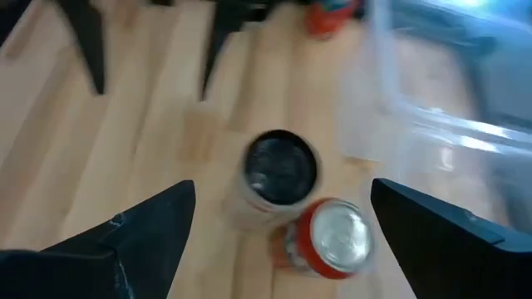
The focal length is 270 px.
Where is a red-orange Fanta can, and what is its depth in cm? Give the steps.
Pixel: (329, 12)
Endpoints: (305, 19), (347, 19)
Size in the image = 347 − 305 = 42 px
Physical size ≈ 6.9 cm
Depth = focal length × physical size ÷ size in the image = 270 × 6.9 ÷ 42 = 44.4 cm
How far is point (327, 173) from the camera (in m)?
0.364
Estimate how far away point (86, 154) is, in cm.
30.3
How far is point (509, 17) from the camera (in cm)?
57.0
